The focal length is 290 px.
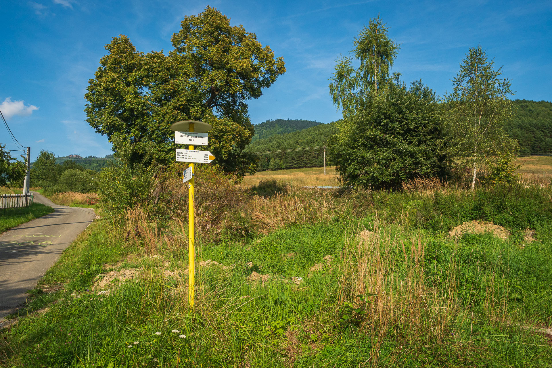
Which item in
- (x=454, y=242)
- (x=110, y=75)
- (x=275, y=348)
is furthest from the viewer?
(x=110, y=75)

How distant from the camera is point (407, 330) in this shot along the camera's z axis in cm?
323

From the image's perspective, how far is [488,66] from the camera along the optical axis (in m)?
15.0

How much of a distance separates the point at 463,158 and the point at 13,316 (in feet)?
58.7

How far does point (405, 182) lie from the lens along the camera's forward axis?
15453 mm

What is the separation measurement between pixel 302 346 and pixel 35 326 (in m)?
3.35

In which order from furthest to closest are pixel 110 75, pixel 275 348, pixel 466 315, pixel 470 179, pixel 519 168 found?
pixel 110 75 > pixel 470 179 > pixel 519 168 > pixel 466 315 > pixel 275 348

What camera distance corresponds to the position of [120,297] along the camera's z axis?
3820 millimetres

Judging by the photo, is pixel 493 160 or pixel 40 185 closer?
pixel 493 160

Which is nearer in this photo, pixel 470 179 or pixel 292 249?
pixel 292 249

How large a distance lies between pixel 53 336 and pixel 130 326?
83 cm

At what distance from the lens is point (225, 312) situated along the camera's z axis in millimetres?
3596

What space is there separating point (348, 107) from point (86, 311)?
25215mm

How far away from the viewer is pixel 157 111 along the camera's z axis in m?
18.1

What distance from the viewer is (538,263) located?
534cm

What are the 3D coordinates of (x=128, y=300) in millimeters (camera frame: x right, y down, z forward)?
(-1946, 1533, 3791)

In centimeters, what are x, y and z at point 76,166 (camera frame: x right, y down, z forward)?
(-4210, -373, 6066)

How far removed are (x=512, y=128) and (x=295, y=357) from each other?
8444cm

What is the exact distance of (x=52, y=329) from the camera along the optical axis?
343 cm

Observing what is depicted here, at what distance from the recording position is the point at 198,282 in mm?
3918

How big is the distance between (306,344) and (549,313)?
3724mm

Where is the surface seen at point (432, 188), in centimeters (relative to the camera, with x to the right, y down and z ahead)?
(737, 22, 1352)

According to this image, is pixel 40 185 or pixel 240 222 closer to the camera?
pixel 240 222
